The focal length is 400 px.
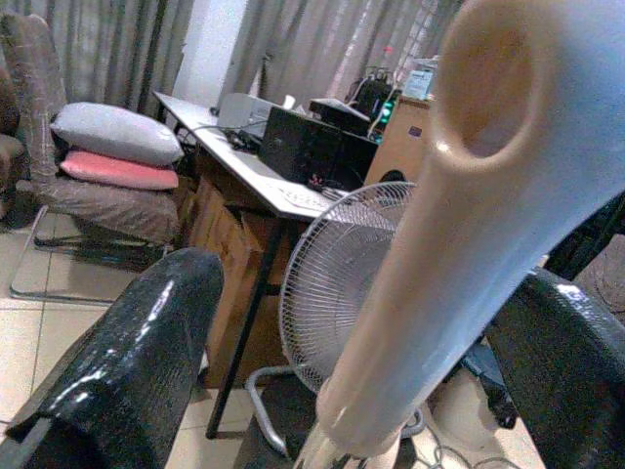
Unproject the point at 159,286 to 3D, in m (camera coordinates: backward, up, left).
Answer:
(-0.074, -0.010, 0.029)

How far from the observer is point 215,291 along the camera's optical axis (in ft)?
0.29

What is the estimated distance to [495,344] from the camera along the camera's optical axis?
3.41 inches

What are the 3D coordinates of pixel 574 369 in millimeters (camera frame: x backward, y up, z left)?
(-70, -24, -46)

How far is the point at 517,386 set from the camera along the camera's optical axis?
0.08m

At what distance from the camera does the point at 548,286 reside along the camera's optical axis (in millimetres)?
77

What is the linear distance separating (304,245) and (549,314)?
0.66m

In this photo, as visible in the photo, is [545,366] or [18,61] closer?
[545,366]

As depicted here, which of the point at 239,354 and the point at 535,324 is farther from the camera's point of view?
the point at 239,354

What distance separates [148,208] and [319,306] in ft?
2.67

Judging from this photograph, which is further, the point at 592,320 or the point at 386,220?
the point at 386,220

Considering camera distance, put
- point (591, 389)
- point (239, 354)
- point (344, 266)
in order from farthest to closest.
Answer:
point (239, 354)
point (344, 266)
point (591, 389)

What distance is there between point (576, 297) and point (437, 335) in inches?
1.07

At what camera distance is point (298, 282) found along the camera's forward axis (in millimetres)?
733

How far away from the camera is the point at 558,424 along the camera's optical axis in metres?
0.07

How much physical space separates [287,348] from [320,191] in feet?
1.73

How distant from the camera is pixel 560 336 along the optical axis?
0.07 m

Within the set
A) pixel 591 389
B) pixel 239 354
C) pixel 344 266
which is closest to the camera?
pixel 591 389

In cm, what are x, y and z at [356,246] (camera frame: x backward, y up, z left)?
(-76.4, -2.7, -7.9)

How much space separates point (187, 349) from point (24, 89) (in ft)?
4.34

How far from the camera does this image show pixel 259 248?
1.07m

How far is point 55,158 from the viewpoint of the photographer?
1.19m

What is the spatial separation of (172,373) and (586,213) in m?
0.08
